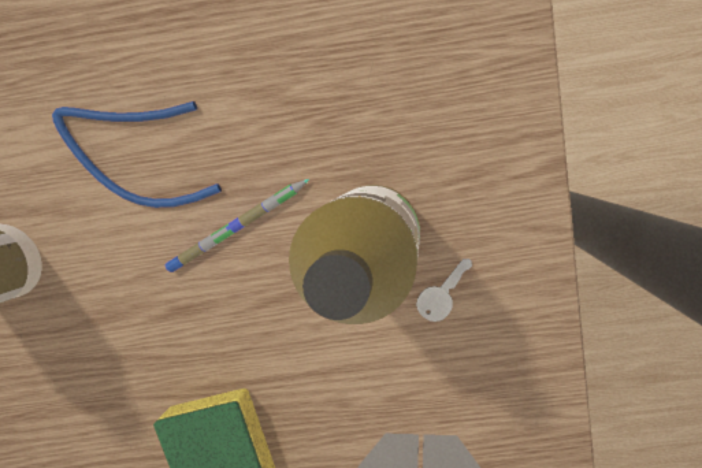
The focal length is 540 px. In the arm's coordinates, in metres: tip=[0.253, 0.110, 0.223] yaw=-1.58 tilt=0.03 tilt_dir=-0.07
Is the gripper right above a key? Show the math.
Key: pixel (441, 294)
Spot straight below the gripper: (425, 247)
Gap right in the picture ≈ 0.013 m
Gap up in the picture ≈ -0.036 m
Picture right, in the arm's axes = (cos(yaw), sin(yaw)) = (cos(-1.58), sin(-1.58)) = (-0.009, -1.000)
Picture up, in the arm's axes = (-sin(yaw), cos(yaw)) = (1.000, -0.009)
Move = gap right × picture right + gap up × picture up = 0.013 × (-0.009, -1.000) + (-0.036) × (1.000, -0.009) = (-0.036, -0.013) m
Target = tip + move = (0.253, 0.110) + (-0.036, -0.013) = (0.217, 0.097) m
Distance to move = √((-0.036)² + (-0.013)²) = 0.038 m
Lined up (within 0.02 m)? 0.038 ≥ 0.02, so no
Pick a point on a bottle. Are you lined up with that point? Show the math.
Bottle: pixel (364, 238)
Spot straight below the gripper: (425, 247)
Gap right in the picture ≈ -0.030 m
Gap up in the picture ≈ 0.030 m
Picture right, in the arm's axes = (cos(yaw), sin(yaw)) = (cos(-1.58), sin(-1.58)) = (-0.009, -1.000)
Picture up, in the arm's axes = (-sin(yaw), cos(yaw)) = (1.000, -0.009)
Move = gap right × picture right + gap up × picture up = -0.030 × (-0.009, -1.000) + 0.030 × (1.000, -0.009) = (0.030, 0.030) m
Target = tip + move = (0.253, 0.110) + (0.030, 0.030) = (0.283, 0.140) m
Distance to move = √(0.030² + 0.030²) = 0.042 m
Lined up (within 0.02 m)? 0.042 ≥ 0.02, so no
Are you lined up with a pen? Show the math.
Pen: pixel (234, 226)
Spot straight below the gripper: (425, 247)
Gap right in the picture ≈ -0.143 m
Gap up in the picture ≈ 0.014 m
Picture right, in the arm's axes = (cos(yaw), sin(yaw)) = (cos(-1.58), sin(-1.58)) = (-0.009, -1.000)
Picture up, in the arm's axes = (-sin(yaw), cos(yaw)) = (1.000, -0.009)
Move = gap right × picture right + gap up × picture up = -0.143 × (-0.009, -1.000) + 0.014 × (1.000, -0.009) = (0.015, 0.143) m
Target = tip + move = (0.253, 0.110) + (0.015, 0.143) = (0.268, 0.253) m
Distance to move = √(0.015² + 0.143²) = 0.144 m
Lined up (within 0.02 m)? 0.144 ≥ 0.02, so no
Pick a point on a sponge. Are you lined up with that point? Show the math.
Sponge: pixel (221, 463)
Spot straight below the gripper: (425, 247)
Gap right in the picture ≈ -0.154 m
Gap up in the picture ≈ -0.170 m
Picture right, in the arm's axes = (cos(yaw), sin(yaw)) = (cos(-1.58), sin(-1.58)) = (-0.009, -1.000)
Picture up, in the arm's axes = (-sin(yaw), cos(yaw)) = (1.000, -0.009)
Move = gap right × picture right + gap up × picture up = -0.154 × (-0.009, -1.000) + (-0.170) × (1.000, -0.009) = (-0.169, 0.156) m
Target = tip + move = (0.253, 0.110) + (-0.169, 0.156) = (0.084, 0.266) m
Distance to move = √((-0.169)² + 0.156²) = 0.230 m
Lined up (within 0.02 m)? 0.230 ≥ 0.02, so no
